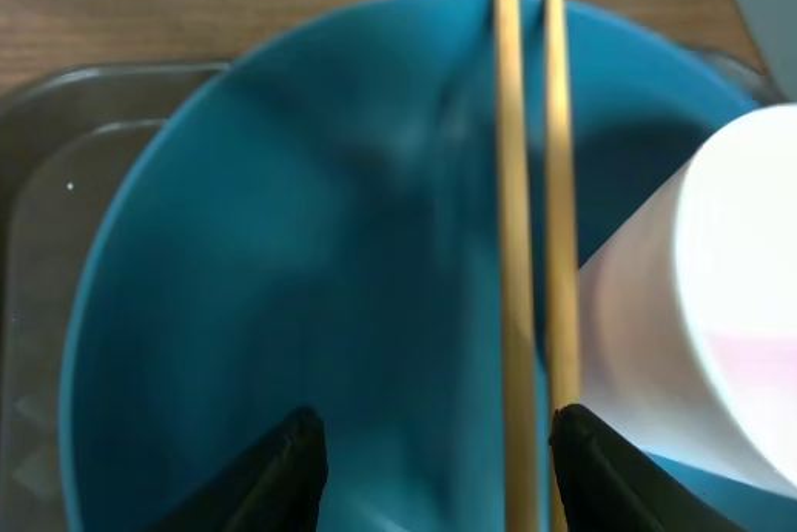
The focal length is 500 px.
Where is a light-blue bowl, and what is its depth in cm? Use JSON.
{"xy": [289, 287], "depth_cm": 15.1}
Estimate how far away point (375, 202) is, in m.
0.17
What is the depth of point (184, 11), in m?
0.18
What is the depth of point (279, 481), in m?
0.07
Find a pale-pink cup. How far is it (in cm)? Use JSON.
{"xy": [706, 355], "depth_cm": 8.0}
